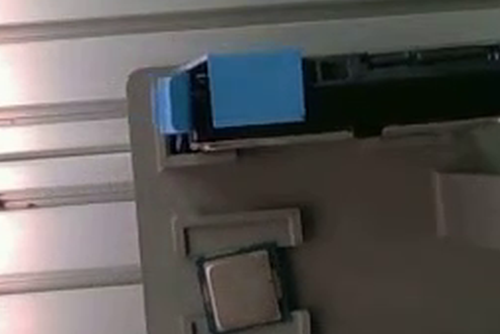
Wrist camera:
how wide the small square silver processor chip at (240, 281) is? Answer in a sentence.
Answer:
To fit around the small square silver processor chip at (240, 281), the fingers should spread 3.5 cm.
